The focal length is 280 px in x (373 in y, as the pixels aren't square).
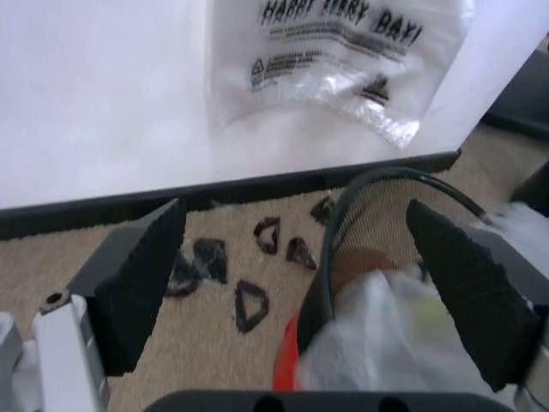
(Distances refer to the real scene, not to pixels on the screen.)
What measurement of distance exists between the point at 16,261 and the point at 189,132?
0.295 metres

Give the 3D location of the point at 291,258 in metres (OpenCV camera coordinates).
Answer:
(0.032, 0.070, 0.526)

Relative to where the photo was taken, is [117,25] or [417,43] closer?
[117,25]

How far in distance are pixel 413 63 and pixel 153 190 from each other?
416 millimetres

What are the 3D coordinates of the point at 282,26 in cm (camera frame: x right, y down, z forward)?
(1.0, -16.3, 32.8)

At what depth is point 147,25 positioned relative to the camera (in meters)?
0.302

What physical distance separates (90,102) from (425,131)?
0.640 meters

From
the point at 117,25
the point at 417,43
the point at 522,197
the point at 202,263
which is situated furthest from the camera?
the point at 522,197

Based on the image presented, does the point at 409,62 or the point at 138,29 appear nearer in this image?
the point at 138,29

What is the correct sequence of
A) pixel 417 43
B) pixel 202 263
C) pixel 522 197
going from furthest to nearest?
pixel 522 197, pixel 202 263, pixel 417 43

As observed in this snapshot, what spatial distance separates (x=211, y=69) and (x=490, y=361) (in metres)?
0.309

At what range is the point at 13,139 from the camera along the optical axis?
33.3 centimetres

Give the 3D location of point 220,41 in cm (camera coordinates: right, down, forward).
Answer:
(-5.8, -13.5, 29.8)

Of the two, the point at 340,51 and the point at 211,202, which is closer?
the point at 340,51

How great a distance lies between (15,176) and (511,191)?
3.690 feet

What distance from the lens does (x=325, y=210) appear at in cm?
59.7

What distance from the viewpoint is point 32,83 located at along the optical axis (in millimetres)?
301

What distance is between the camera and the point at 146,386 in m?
0.382

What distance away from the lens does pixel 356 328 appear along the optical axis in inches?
7.22

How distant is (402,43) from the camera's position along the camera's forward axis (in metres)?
0.353

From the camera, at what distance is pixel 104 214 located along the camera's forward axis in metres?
0.451

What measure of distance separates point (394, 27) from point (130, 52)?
31.8cm

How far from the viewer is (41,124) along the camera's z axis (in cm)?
33.2
